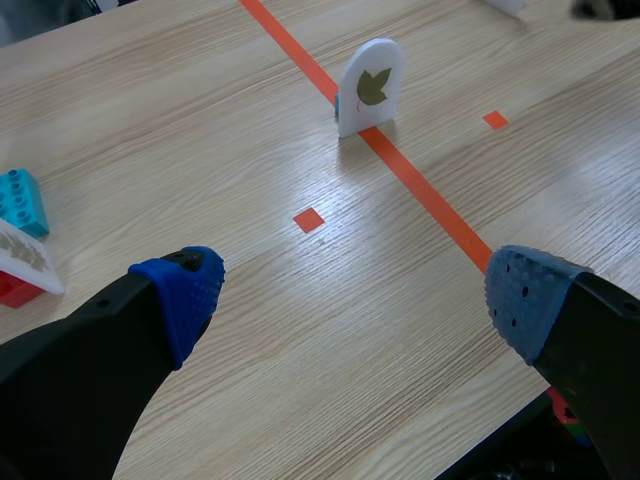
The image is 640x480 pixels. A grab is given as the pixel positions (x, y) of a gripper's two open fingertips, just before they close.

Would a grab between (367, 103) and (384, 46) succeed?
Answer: Yes

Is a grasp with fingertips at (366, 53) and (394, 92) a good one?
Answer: Yes

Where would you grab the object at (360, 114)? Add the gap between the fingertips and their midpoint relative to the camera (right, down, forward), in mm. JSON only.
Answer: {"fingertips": [[321, 87], [420, 64]], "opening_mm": 90, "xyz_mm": [41, -146, 332]}

